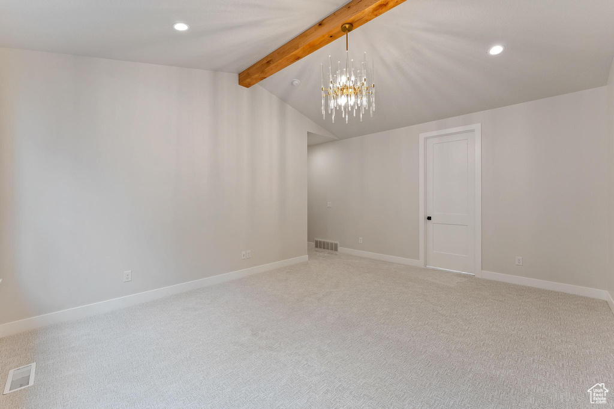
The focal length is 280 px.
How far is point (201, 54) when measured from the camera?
3344 millimetres

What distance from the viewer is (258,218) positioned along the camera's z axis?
455cm

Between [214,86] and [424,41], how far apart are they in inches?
109

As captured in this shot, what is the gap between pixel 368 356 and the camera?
2.20m

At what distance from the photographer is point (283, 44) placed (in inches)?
130

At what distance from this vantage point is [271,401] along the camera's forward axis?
1735mm

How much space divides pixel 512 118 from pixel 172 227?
4.91 metres

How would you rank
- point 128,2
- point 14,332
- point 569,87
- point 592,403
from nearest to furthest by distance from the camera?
1. point 592,403
2. point 128,2
3. point 14,332
4. point 569,87

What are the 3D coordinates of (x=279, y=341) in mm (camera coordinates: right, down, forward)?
(-240, 1203, 2451)

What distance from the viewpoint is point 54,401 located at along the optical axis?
5.74 feet

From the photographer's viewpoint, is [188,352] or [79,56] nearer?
[188,352]

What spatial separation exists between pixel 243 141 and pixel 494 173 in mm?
3807

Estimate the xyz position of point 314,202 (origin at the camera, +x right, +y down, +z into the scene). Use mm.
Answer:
(183, -44, 6805)

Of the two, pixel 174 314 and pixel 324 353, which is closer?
pixel 324 353

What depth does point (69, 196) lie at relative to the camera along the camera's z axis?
2898 mm

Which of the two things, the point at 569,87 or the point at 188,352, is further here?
the point at 569,87

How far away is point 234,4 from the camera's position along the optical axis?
242 cm

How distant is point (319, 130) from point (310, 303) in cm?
359

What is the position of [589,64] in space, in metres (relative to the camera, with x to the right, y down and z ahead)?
(3.03, -1.50, 2.99)

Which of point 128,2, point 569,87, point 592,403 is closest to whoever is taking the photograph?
point 592,403

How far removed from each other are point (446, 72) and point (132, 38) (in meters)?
3.52

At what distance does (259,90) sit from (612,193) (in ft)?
15.5

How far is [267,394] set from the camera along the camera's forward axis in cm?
179
